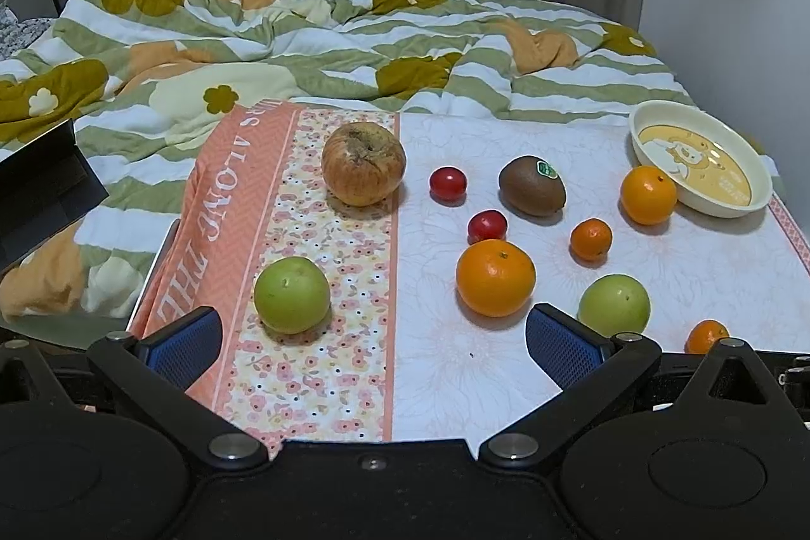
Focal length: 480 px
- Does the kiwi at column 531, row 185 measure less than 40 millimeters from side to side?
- no
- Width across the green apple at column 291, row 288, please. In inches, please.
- 2.0 inches
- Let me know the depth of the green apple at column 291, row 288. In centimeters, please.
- 30.2 centimeters
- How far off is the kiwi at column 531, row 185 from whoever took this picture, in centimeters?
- 39.7 centimeters
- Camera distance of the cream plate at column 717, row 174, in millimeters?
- 465 millimeters
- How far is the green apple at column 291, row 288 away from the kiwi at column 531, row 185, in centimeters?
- 22.3 centimeters
